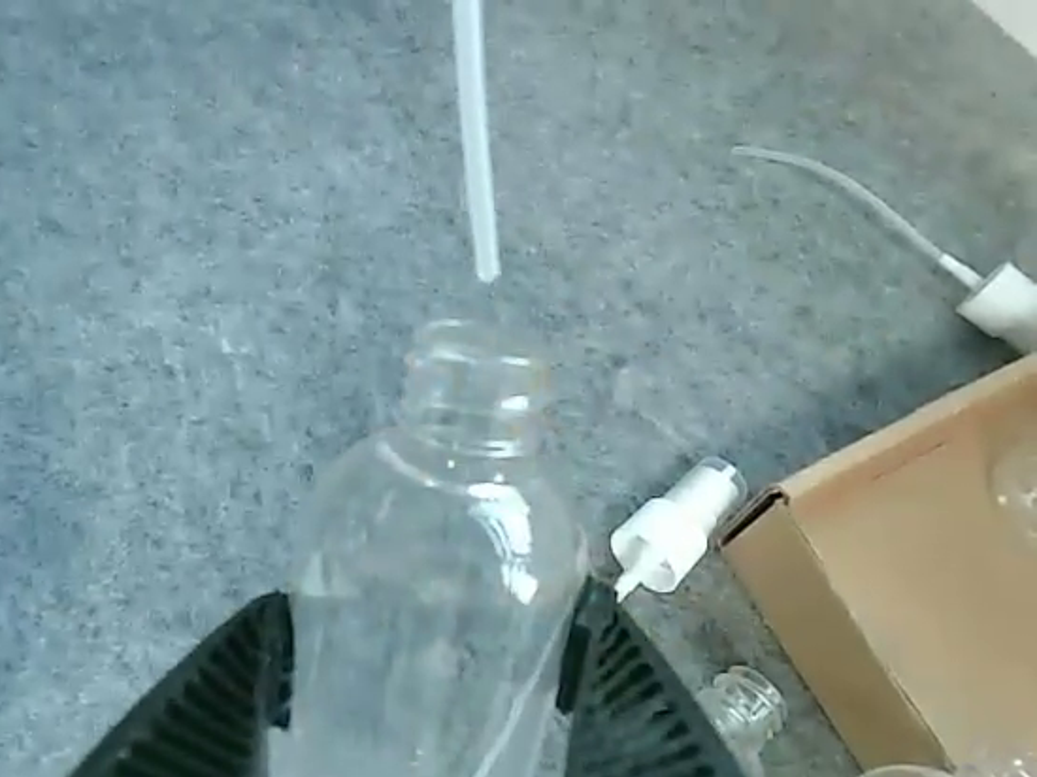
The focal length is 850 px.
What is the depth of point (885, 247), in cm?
32.7
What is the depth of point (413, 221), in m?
0.304
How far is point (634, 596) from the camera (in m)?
0.251
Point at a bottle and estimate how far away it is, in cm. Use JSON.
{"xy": [440, 570], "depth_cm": 12.3}
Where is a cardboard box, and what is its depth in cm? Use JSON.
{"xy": [888, 570], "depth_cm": 26.4}
